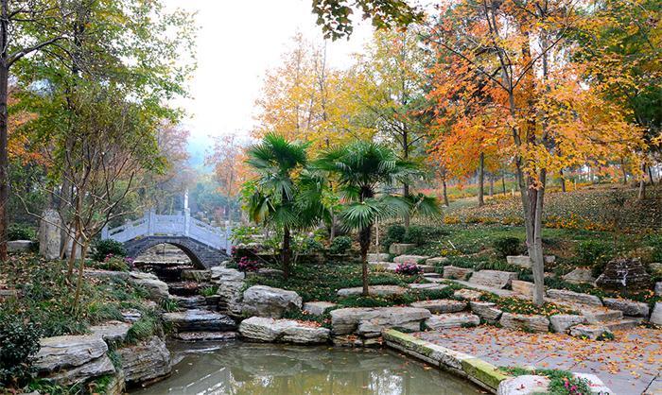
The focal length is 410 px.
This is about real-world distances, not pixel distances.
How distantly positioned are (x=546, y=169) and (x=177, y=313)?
9208 millimetres

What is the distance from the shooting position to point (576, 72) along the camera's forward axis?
324 inches

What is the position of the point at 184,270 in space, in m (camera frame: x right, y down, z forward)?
(-5.95, 2.99, 16.56)

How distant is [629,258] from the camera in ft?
31.0

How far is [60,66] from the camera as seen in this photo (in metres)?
10.2

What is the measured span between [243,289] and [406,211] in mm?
4582

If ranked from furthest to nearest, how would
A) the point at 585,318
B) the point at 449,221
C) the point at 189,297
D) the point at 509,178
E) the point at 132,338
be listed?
the point at 509,178 → the point at 449,221 → the point at 189,297 → the point at 585,318 → the point at 132,338

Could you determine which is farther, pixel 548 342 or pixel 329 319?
pixel 329 319

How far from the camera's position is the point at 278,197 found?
32.0 ft

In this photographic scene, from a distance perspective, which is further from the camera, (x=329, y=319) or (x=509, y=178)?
(x=509, y=178)

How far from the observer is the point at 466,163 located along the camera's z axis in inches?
455

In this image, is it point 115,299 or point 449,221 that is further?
point 449,221

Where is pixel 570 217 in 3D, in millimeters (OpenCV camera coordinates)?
(8803, 747, 14930)

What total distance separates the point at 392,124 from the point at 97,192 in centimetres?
1054

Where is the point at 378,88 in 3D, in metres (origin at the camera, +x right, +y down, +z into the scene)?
(1.77, -4.04, 15.04)

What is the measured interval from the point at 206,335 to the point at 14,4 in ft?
27.7

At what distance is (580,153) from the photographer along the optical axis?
7680 millimetres

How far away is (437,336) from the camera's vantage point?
7.69 metres

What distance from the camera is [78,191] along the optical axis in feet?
21.2

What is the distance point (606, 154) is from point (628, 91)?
4.38 m

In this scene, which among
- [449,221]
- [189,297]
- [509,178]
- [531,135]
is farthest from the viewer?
[509,178]

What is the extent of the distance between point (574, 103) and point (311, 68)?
41.8 ft

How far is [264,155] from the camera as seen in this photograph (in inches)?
400
